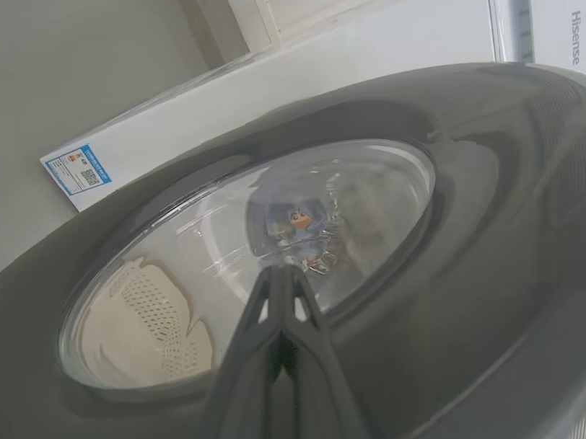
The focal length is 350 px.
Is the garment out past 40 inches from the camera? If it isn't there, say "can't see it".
can't see it
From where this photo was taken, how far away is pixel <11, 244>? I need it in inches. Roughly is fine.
Approx. 22 inches.
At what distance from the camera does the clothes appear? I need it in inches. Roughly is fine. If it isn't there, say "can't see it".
can't see it
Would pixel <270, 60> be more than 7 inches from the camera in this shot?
Yes.
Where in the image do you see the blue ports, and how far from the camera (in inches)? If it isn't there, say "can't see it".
can't see it
